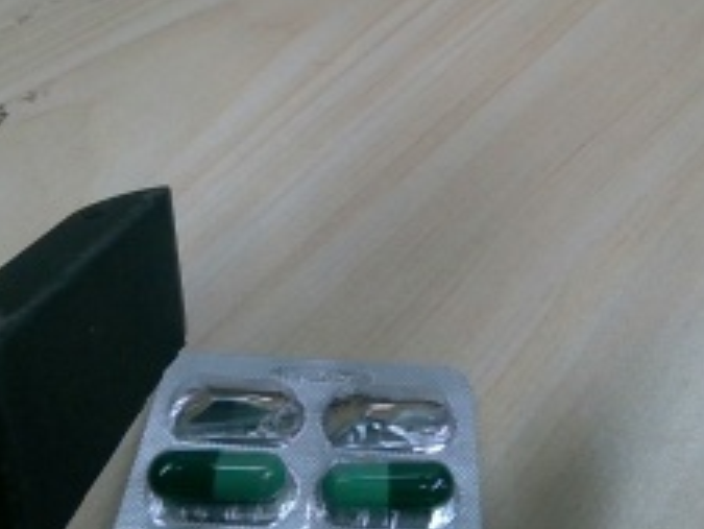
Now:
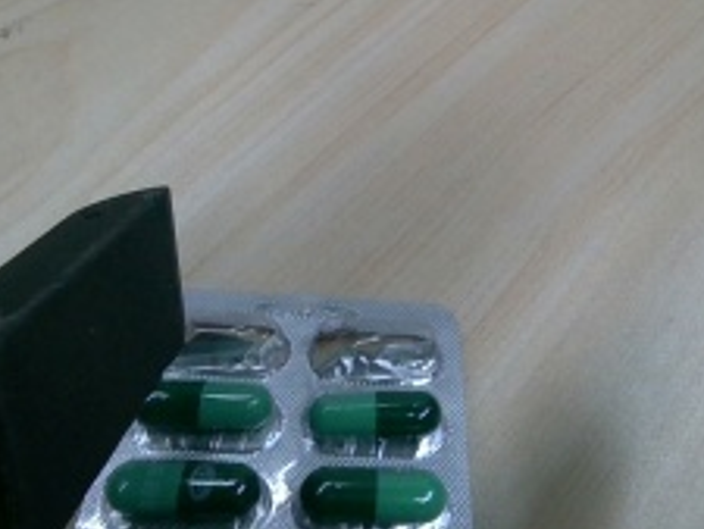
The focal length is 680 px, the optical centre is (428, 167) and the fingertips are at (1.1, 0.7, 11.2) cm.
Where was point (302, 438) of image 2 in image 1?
[315, 509]
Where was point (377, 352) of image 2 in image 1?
[390, 418]
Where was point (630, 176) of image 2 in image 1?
[644, 233]
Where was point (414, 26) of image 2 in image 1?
[428, 83]
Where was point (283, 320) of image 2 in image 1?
[298, 386]
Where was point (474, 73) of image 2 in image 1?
[487, 130]
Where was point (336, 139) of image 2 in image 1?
[350, 198]
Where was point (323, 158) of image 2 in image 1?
[338, 218]
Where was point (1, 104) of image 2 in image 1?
[26, 168]
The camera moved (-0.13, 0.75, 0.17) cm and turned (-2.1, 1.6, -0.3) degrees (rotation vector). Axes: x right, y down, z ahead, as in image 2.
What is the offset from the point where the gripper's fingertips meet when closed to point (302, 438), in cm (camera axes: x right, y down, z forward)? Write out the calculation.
Same point in image 1: (315, 509)
Lens distortion: small
Without the rotation = (315, 509) rotated by (2.1, -1.6, 0.3) degrees = (296, 479)
Disparity in y = 479 - 438 = 41 px
Pixels from centre = 479 - 167 = 312 px
Depth = (focal length * move down - pixels from centre * move ahead) / disparity = (680 * 0.75 - 312 * 0.17) / 41 = (510 - 53.04) / 41 = 456.96 / 41 = 11.1 cm
Right of the camera = (x - centre x) * depth / focal length = (302 - 428) * 11.1 / 680 = -2.1 cm
Down from the camera = (y - centre y) * depth / focal length = (438 - 167) * 11.1 / 680 = 4.4 cm
Offset = (right, down, depth) - fingertips = (-2.1, 4.4, 11.1) - (1.1, 0.7, 11.2) = (-3.2, 3.7, -0.1) cm
Is that point where the fingertips would close? no
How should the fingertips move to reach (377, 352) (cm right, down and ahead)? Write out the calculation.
Same point in image 1: (390, 418)
Lens distortion: small
Without the rotation = (390, 418) rotated by (2.1, -1.6, 0.3) degrees = (370, 390)
Disparity in y = 390 - 352 = 38 px
Pixels from centre = 390 - 167 = 223 px
Depth = (focal length * move down - pixels from centre * move ahead) / disparity = (680 * 0.75 - 223 * 0.17) / 38 = (510 - 37.91) / 38 = 472.09 / 38 = 12.4 cm
Right of the camera = (x - centre x) * depth / focal length = (377 - 428) * 12.4 / 680 = -0.9 cm
Down from the camera = (y - centre y) * depth / focal length = (352 - 167) * 12.4 / 680 = 3.4 cm
Offset = (right, down, depth) - fingertips = (-0.9, 3.4, 12.4) - (1.1, 0.7, 11.2) = (-2.0, 2.7, 1.2) cm
Is that point where the fingertips would close? no
